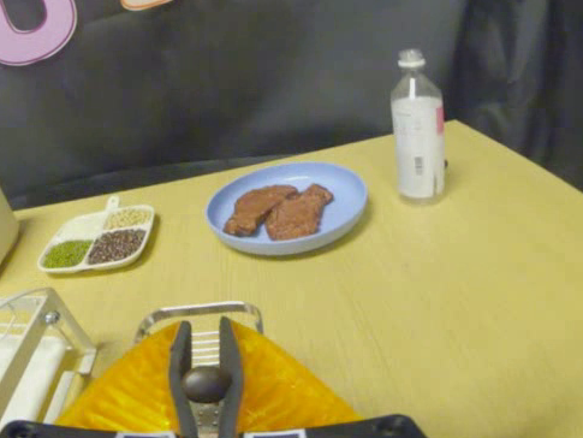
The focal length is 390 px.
Prompt: ok so the surface at (400, 311) and the spot at (152, 397), which one is further away from the camera in this shot
Tell me briefly.
Response: The surface at (400, 311) is further away.

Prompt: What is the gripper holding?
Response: The gripper doesn't clearly appear to be holding anything, though there is a metal-framed object just beyond its fingers.

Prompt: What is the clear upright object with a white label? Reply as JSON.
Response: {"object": "bottle"}

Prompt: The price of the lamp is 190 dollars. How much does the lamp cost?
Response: The lamp costs 190 dollars.

Prompt: What's the z-distance of the spot at (207, 384) from the camera? Tell me briefly.
Response: I'd say 105 millimetres.

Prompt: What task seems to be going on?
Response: It looks like a food preparation or serving task, though the exact step isn't clear.

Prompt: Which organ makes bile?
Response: The liver

Prompt: Quick one: depth of the plate at (338, 205)? Tell me briefly.
Response: Depth: 470 millimetres.

